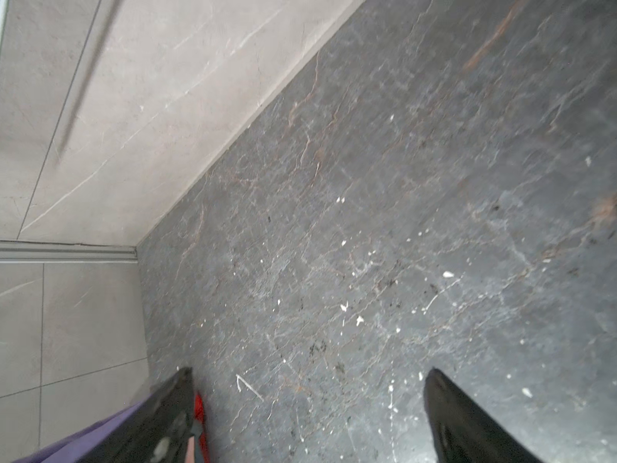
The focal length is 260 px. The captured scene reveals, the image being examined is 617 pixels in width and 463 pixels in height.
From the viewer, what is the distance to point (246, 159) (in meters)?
0.46

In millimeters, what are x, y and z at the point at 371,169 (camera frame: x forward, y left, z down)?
(316, -76, -70)

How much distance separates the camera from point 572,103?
0.21 metres

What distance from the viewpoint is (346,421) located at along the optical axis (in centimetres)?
30.9

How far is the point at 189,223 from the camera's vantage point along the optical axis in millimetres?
565

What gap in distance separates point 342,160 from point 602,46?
0.24 metres

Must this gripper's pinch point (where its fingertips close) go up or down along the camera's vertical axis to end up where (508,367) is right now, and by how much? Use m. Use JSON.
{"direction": "down", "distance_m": 0.060}

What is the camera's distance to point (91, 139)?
43.2 cm

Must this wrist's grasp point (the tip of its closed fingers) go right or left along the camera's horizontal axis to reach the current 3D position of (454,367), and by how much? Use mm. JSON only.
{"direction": "right", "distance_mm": 140}

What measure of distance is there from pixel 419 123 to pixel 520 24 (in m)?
0.11

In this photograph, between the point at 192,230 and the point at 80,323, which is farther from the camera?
the point at 80,323

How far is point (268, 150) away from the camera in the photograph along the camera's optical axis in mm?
430

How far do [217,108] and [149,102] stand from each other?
0.10 meters

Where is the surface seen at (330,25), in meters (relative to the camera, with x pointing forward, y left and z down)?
(0.373, -0.031, -0.277)

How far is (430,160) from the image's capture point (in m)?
0.28

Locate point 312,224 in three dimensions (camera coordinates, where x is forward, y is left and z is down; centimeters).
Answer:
(36.3, -0.6, -0.8)

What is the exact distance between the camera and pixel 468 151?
25.4cm

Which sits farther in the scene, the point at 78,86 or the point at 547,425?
the point at 78,86

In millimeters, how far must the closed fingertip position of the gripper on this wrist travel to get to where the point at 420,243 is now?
220

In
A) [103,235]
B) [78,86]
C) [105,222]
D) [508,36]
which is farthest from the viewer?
[103,235]

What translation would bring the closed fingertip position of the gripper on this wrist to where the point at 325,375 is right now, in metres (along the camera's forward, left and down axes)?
(0.237, -0.022, 0.122)

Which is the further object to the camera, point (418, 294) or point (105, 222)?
point (105, 222)

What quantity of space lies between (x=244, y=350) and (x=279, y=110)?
1.222 feet

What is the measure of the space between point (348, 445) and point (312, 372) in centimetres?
8.3

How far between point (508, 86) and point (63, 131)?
0.59 metres

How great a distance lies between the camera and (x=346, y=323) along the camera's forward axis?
1.048ft

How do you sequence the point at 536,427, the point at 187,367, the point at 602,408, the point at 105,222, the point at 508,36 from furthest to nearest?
the point at 105,222 → the point at 187,367 → the point at 508,36 → the point at 536,427 → the point at 602,408
